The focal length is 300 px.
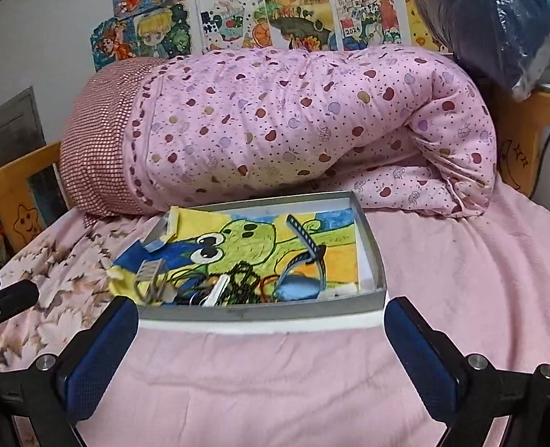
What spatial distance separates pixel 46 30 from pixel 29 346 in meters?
1.563

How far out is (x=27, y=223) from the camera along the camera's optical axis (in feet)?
1.769

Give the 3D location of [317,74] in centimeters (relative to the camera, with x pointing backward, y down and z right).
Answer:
(-46.9, -25.9, 7.7)

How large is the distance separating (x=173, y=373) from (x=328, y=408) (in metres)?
0.161

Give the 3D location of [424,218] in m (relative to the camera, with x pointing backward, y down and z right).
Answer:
(-0.442, -0.007, 0.244)

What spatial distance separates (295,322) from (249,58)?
1.730 feet

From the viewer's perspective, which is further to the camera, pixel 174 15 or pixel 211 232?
pixel 174 15

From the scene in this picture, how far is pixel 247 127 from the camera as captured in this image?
466 mm

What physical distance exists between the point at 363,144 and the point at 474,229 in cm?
22.5

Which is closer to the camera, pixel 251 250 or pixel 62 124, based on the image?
pixel 251 250

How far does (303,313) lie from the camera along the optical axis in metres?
0.313

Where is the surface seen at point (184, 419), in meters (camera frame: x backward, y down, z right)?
(-0.221, 0.182, -0.080)

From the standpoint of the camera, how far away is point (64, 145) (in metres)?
0.575

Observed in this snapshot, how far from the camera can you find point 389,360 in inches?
9.56

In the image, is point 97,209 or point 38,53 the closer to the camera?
point 97,209

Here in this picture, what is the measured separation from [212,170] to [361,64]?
311mm

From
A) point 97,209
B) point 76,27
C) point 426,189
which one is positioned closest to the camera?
point 426,189

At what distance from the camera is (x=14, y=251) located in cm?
49.4

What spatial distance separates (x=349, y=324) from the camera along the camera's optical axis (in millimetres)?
302

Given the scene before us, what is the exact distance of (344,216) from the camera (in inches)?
18.96

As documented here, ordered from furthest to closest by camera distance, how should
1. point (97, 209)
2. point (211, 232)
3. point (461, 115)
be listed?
1. point (97, 209)
2. point (211, 232)
3. point (461, 115)

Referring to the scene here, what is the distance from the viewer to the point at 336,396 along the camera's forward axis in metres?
0.225

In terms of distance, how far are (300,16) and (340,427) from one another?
1238 millimetres
